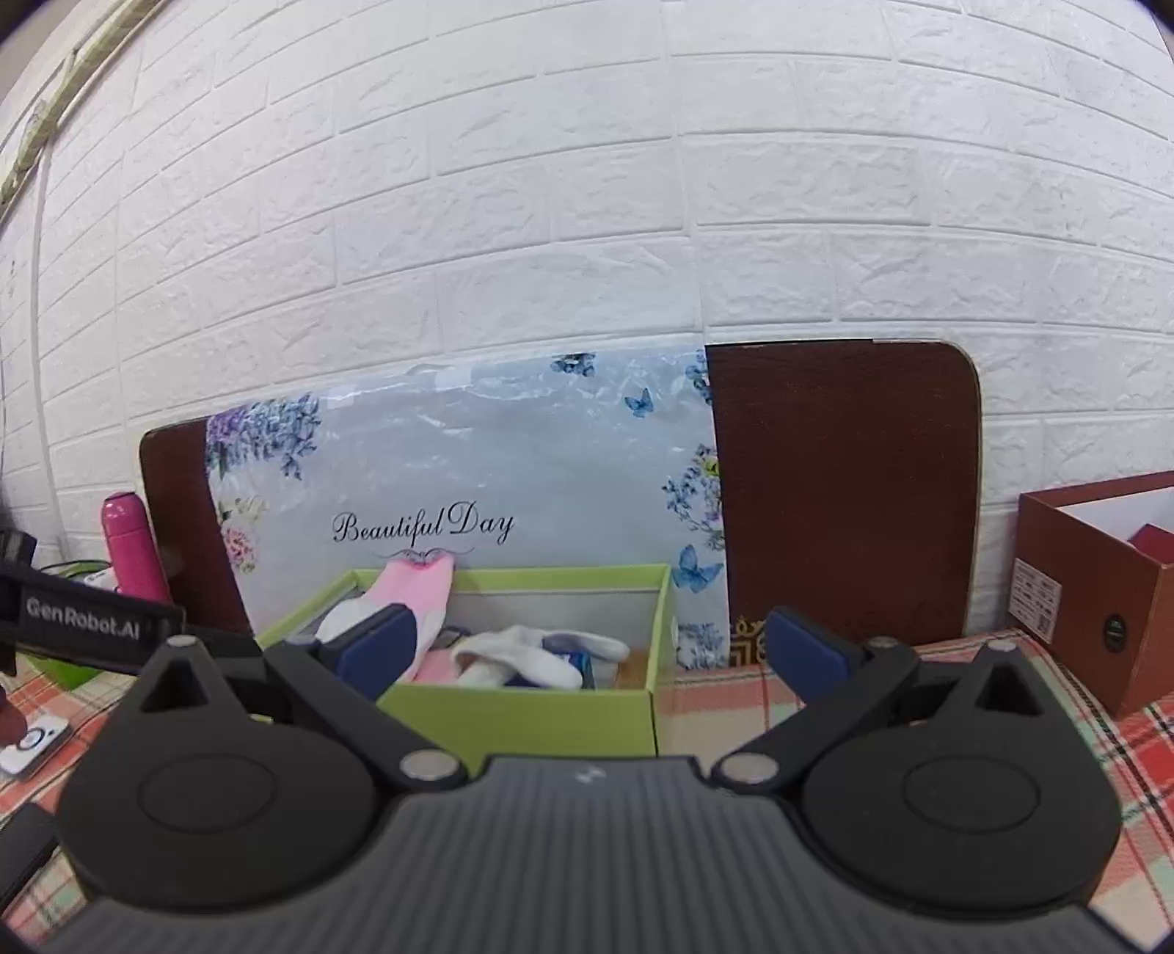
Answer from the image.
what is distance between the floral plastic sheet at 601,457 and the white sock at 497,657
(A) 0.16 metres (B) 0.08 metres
A

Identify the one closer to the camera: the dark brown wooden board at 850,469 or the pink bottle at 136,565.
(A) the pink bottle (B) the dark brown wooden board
B

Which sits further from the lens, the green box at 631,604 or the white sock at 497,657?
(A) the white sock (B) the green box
B

